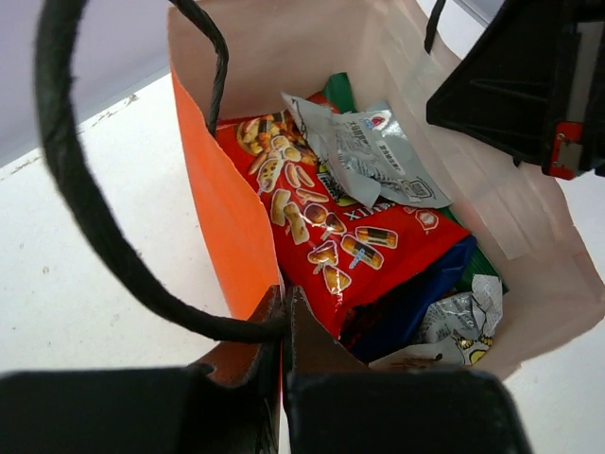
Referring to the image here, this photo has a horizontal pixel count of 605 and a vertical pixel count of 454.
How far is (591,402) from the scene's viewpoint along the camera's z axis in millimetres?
345

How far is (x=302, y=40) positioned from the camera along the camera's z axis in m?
0.241

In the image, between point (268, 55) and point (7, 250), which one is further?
point (7, 250)

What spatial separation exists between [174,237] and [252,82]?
0.753 ft

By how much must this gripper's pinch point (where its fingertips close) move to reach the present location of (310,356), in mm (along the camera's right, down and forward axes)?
(9, 3, -68)

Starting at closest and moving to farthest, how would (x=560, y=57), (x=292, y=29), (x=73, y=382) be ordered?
(x=73, y=382), (x=560, y=57), (x=292, y=29)

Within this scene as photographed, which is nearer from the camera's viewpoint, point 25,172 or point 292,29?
point 292,29

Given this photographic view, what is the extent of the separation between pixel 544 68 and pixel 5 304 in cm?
52.0

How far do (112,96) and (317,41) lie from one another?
365mm

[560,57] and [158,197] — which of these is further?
[158,197]

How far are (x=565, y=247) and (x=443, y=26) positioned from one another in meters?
0.440

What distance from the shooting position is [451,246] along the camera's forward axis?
0.212m

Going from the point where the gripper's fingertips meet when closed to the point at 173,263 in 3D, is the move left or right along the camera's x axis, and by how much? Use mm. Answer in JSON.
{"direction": "left", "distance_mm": 142}

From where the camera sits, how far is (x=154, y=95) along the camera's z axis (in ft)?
1.587

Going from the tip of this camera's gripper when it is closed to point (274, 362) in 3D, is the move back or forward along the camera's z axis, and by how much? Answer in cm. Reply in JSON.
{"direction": "back", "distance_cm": 7.1}

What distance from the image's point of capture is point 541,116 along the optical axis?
144 mm

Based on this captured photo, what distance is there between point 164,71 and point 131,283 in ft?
1.701

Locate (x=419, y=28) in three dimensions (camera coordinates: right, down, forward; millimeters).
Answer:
(60, -109, 199)

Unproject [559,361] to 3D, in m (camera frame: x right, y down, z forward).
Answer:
(0.246, 0.129, 0.358)

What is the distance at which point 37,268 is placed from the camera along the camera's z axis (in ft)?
1.358

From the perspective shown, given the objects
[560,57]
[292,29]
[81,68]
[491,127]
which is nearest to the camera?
[560,57]

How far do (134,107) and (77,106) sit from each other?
75 millimetres

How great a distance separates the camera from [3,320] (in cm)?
39.7

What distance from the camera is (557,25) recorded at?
128 mm

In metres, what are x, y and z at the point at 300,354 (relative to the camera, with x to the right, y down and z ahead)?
(-0.002, 0.027, 0.081)

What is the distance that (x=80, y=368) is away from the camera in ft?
1.237

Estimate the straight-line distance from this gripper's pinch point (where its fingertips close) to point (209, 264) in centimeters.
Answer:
27.7
